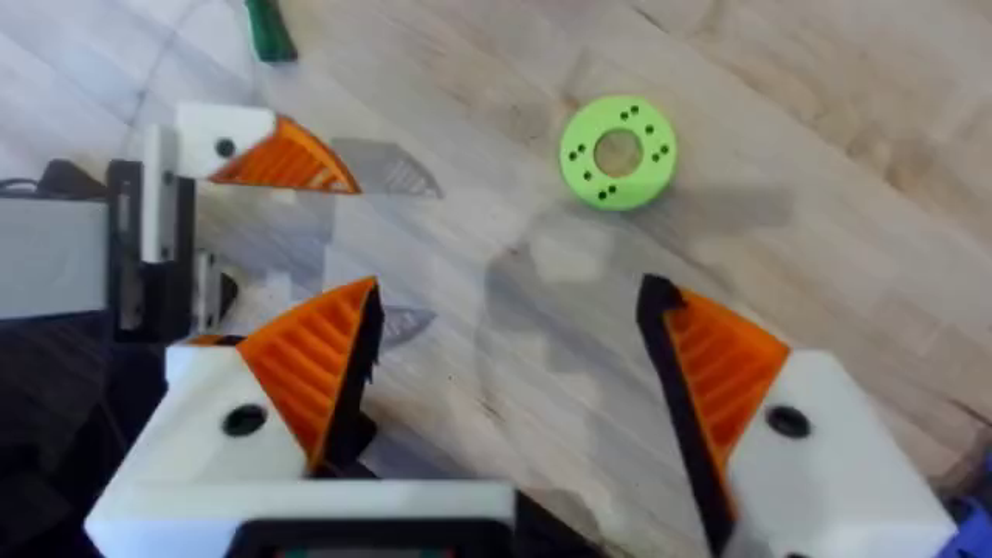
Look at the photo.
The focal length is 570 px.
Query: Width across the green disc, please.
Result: 8.7 cm
